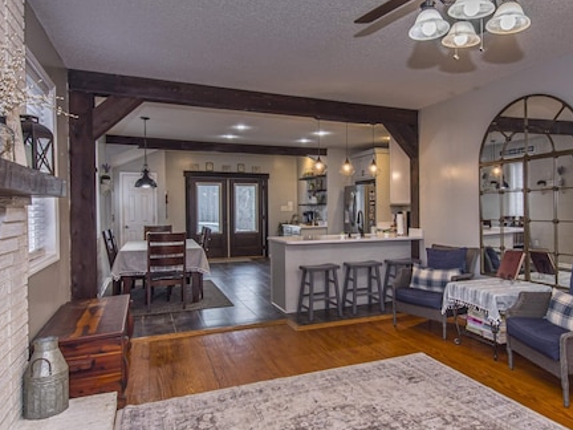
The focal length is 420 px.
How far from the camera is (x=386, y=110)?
546 centimetres

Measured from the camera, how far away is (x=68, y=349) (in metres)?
2.76

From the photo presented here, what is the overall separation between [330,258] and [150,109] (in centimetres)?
324

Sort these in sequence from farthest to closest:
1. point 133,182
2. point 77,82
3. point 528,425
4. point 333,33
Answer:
1. point 133,182
2. point 77,82
3. point 333,33
4. point 528,425

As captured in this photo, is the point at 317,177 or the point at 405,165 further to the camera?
the point at 317,177

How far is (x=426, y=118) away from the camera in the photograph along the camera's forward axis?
213 inches

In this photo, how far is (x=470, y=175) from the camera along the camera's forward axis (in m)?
4.65

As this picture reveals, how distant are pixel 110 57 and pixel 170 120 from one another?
2.95m

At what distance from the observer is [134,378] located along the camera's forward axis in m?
3.52

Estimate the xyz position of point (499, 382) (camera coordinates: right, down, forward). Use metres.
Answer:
(1.60, 1.26, 3.02)

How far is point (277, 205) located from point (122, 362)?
312 inches

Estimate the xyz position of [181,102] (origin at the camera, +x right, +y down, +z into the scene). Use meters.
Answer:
(-1.10, -1.21, 4.67)

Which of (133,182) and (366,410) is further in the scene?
(133,182)

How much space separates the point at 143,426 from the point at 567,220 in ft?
12.0

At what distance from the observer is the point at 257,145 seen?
30.5ft

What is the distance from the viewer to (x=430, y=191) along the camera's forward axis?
5.39m

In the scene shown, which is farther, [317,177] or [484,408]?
[317,177]

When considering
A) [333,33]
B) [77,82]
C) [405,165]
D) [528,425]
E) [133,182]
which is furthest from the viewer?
[133,182]

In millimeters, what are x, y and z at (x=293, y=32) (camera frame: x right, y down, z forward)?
(65, -1384, 3182)

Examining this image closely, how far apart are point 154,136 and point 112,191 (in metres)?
1.47

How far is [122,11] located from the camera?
2.97m

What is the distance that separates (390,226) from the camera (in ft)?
21.3

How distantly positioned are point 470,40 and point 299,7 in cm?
118
